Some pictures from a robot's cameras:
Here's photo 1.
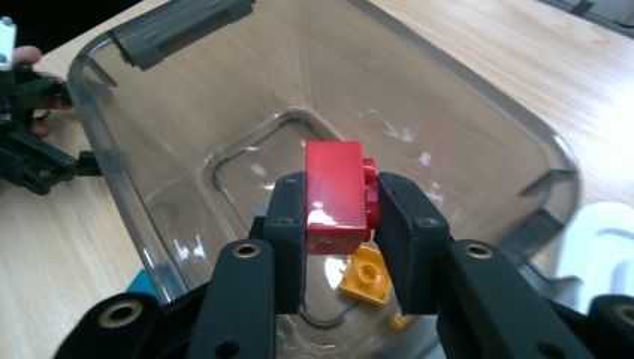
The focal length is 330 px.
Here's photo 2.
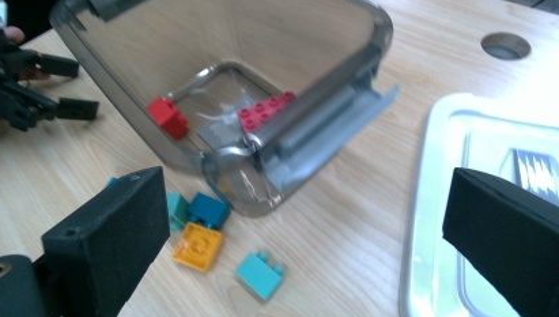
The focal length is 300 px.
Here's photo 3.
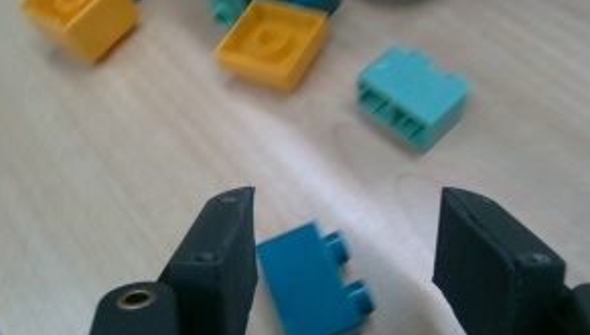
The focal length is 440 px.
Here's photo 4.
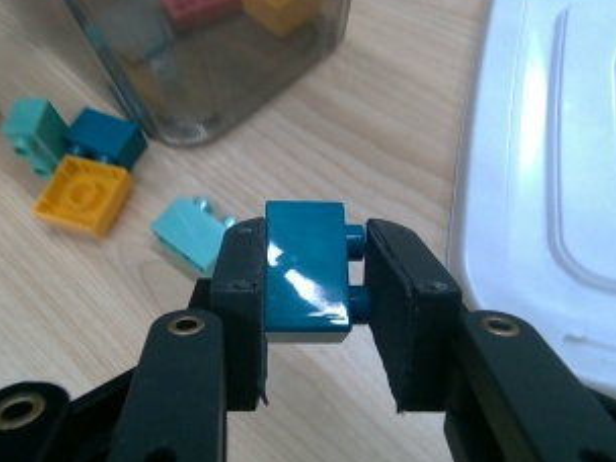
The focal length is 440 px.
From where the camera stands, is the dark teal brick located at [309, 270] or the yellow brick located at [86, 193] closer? the dark teal brick
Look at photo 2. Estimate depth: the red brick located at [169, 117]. roughly 0.286 metres
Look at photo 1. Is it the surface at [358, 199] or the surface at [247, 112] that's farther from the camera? the surface at [247, 112]
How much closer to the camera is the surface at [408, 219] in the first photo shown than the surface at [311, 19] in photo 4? 0.119 metres
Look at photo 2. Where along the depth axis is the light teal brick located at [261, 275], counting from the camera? roughly 0.217 metres
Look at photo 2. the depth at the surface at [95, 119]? roughly 0.346 metres
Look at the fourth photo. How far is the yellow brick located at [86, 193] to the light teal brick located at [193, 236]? roughly 0.061 metres
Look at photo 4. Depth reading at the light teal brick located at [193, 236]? roughly 0.172 metres
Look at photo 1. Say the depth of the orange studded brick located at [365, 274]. roughly 0.220 metres
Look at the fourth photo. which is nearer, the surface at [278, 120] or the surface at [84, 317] the surface at [84, 317]
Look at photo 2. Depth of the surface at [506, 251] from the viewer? roughly 0.071 metres
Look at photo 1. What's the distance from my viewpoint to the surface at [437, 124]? roughly 0.193 metres
